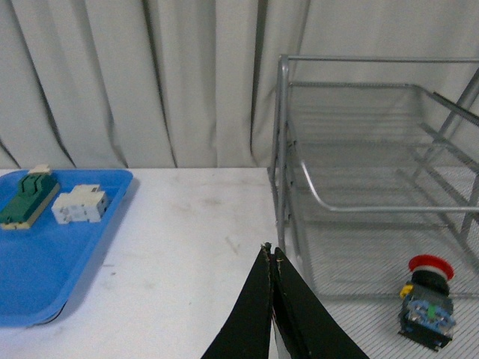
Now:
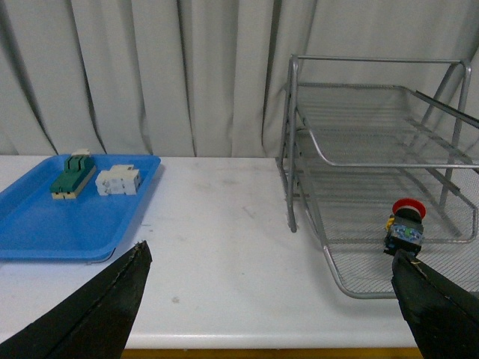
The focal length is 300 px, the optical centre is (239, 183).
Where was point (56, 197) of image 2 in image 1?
[6, 227]
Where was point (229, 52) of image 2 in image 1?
[207, 49]
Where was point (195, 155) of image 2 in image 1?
[176, 165]
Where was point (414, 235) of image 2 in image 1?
[440, 318]
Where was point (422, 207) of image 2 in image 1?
[449, 267]
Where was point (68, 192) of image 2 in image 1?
[20, 222]
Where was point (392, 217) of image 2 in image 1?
[410, 283]
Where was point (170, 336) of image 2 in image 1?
out of view
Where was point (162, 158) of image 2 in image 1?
[137, 170]
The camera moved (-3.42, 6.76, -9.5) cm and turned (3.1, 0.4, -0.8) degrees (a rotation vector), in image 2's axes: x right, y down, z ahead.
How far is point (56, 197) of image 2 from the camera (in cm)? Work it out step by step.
Match in image 1: (6, 227)
Lens distortion: small
With the camera's turn undone = (6, 227) rotated by (-3.1, -0.4, 0.8) degrees = (0, 241)
Disparity in x = 0 - 56 = -56 px
Pixels from centre = 0 - 239 = -239 px
Depth = (focal length * move right - pixels from centre * move ahead) / disparity = (300 * (-3.42) - (-239) * (-9.5)) / (-56) = (-1026 - 2270.5) / (-56) = -3296.5 / (-56) = 58.9 cm
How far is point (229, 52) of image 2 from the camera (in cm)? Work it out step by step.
Match in image 1: (207, 49)
Lens distortion: small
With the camera's turn undone = (207, 49) rotated by (-3.1, -0.4, 0.8) degrees = (207, 68)
Disparity in x = 207 - 229 = -22 px
Pixels from centre = 207 - 239 = -32 px
Depth = (focal length * move right - pixels from centre * move ahead) / disparity = (300 * (-3.42) - (-32) * (-9.5)) / (-22) = (-1026 - 304) / (-22) = -1330 / (-22) = 60.5 cm
